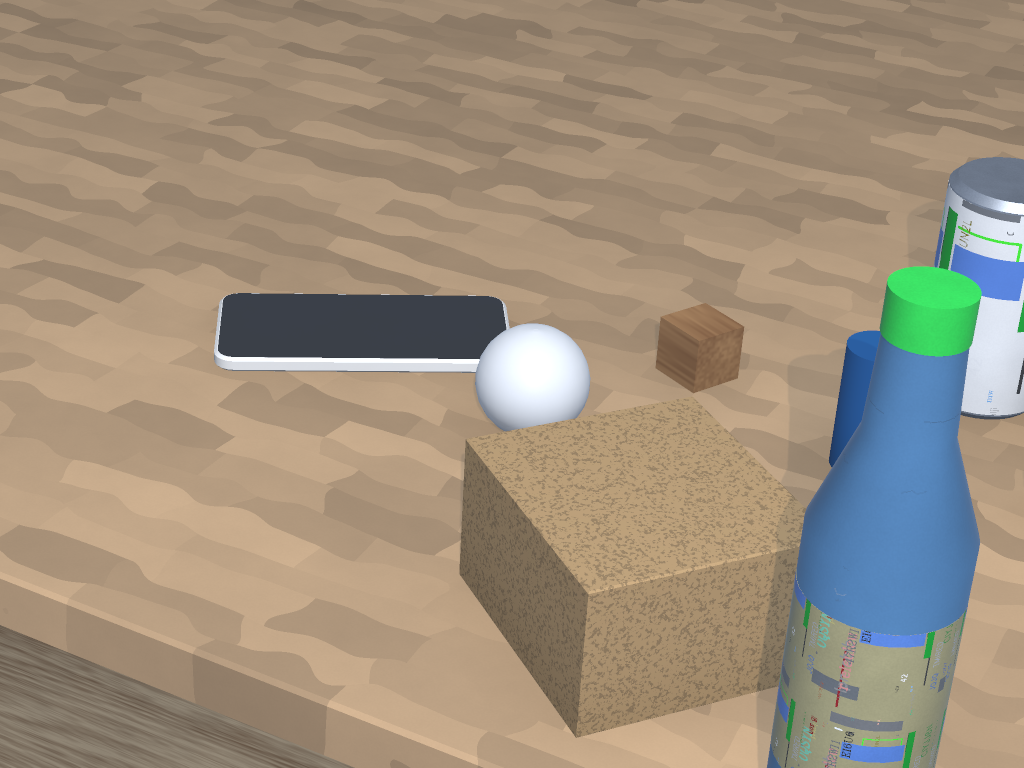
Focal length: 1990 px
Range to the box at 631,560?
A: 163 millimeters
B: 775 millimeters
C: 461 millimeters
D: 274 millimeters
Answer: B
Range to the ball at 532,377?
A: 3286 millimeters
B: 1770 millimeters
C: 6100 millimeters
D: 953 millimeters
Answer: D
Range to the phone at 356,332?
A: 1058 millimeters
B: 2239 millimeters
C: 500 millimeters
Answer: A
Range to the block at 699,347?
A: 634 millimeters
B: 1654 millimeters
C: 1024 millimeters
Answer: C
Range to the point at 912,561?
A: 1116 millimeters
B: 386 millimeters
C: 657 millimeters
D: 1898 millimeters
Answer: C
